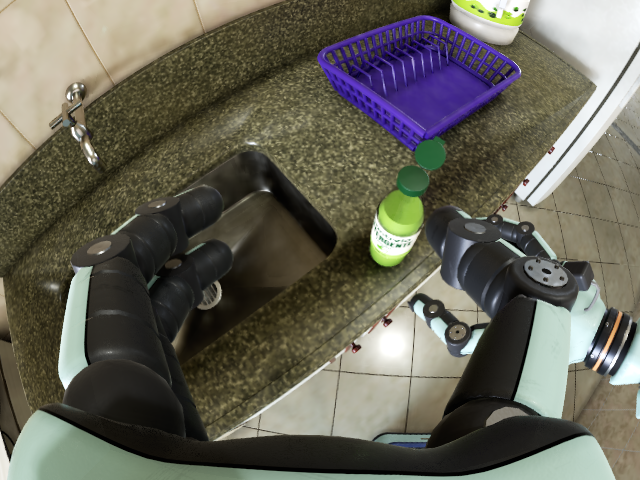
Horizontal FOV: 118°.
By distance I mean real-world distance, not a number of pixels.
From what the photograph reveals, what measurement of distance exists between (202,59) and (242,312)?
1.691ft

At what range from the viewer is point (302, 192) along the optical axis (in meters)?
0.53

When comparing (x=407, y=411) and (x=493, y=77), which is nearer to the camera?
(x=493, y=77)

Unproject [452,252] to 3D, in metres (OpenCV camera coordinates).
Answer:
(0.055, 0.005, 0.120)

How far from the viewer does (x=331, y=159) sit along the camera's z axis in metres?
0.53

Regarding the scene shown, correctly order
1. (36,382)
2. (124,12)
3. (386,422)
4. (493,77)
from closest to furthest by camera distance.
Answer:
(124,12)
(36,382)
(493,77)
(386,422)

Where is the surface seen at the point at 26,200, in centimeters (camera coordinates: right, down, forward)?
(-60.4, -8.1, 43.2)

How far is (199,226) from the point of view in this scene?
0.14 meters

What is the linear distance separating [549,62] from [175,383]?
1158mm

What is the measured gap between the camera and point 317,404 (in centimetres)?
116.5

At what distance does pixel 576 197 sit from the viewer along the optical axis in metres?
1.50

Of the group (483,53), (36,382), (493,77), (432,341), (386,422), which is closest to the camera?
(36,382)

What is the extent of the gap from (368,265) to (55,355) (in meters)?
0.59

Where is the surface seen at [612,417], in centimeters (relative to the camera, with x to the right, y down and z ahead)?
(129.1, 78.3, 76.3)

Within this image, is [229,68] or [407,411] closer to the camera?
[229,68]

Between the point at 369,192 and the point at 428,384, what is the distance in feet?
3.40

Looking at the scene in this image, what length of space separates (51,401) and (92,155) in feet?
1.49

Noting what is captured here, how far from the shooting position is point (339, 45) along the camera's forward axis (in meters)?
0.56

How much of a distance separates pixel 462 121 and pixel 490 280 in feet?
1.91

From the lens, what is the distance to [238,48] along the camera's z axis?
1.801 feet

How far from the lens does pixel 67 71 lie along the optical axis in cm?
35.5

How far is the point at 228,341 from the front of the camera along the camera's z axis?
412 millimetres
